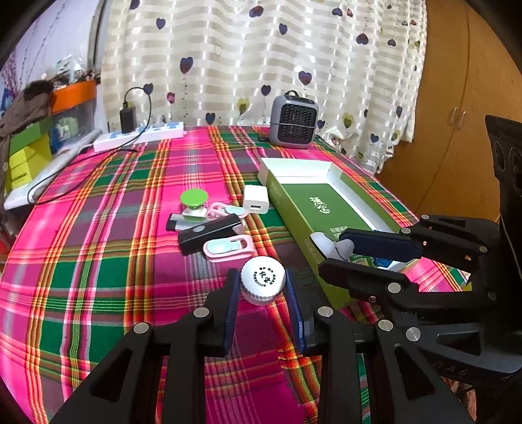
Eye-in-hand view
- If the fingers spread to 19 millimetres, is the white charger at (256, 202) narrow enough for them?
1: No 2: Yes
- 1
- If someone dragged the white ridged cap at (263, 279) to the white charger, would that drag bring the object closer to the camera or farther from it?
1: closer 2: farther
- 2
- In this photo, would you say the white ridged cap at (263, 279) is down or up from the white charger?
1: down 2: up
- 1
